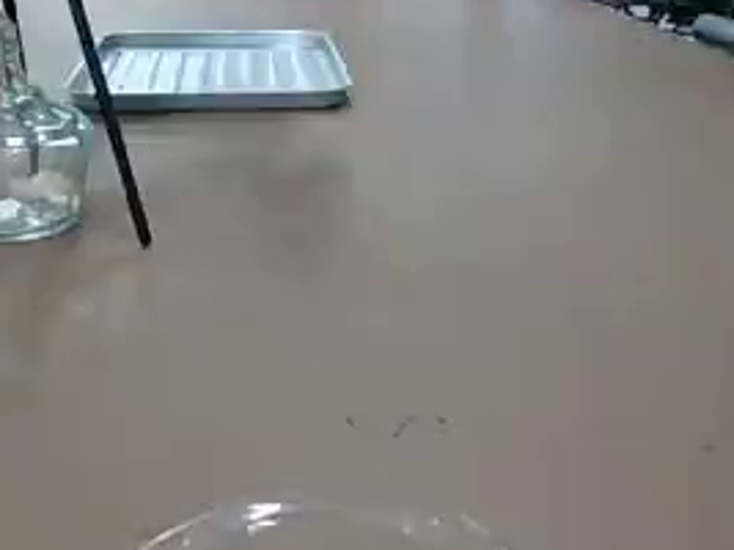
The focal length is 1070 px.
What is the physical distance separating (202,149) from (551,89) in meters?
0.30

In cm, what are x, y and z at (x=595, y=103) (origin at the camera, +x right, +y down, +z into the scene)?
(16.5, -12.4, 77.3)

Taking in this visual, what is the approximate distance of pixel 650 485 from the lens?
0.985 feet

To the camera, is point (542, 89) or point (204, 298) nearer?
point (204, 298)

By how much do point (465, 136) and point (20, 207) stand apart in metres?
0.29

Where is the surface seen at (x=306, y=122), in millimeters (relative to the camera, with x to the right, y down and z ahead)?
(-39, -99, 702)

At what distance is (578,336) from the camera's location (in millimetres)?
395

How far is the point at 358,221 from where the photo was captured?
20.37 inches

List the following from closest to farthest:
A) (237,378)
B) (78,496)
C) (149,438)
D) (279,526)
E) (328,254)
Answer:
1. (279,526)
2. (78,496)
3. (149,438)
4. (237,378)
5. (328,254)

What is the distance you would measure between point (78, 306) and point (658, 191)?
0.31 metres

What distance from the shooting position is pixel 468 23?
44.24 inches

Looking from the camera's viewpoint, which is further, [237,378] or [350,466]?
[237,378]

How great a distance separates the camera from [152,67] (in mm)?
834

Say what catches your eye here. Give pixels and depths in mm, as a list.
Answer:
- lamp [4,144]: 472 mm

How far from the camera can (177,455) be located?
1.037 feet

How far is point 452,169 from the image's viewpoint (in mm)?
607

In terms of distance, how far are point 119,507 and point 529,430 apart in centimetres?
12.6

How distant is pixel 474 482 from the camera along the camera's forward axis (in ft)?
0.99
